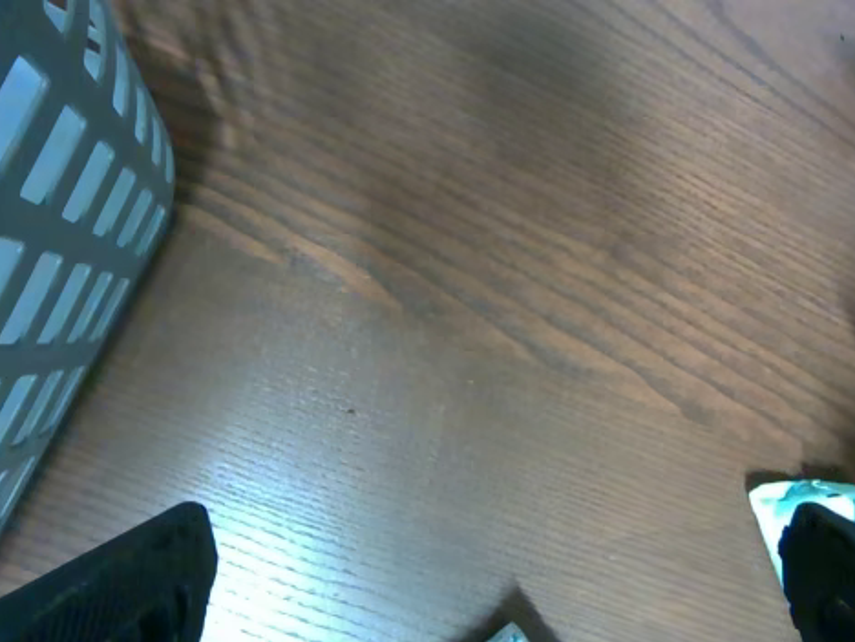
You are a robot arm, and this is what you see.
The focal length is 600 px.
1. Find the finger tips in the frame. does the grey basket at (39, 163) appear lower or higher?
higher
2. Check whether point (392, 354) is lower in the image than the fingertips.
no
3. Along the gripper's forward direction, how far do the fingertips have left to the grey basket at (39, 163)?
about 6.6 cm
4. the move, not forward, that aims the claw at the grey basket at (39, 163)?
left by 10.2 cm, up by 4.7 cm
